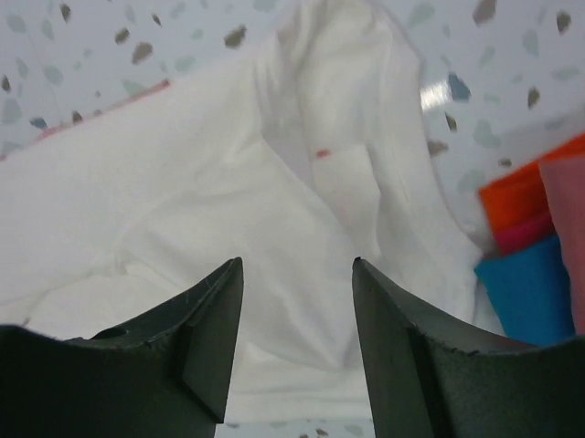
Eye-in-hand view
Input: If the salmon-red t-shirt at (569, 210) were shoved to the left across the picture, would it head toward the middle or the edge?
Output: the middle
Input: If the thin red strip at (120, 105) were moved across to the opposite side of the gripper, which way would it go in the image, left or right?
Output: right
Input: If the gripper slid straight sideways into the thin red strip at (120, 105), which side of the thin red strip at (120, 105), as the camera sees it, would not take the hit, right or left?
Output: left
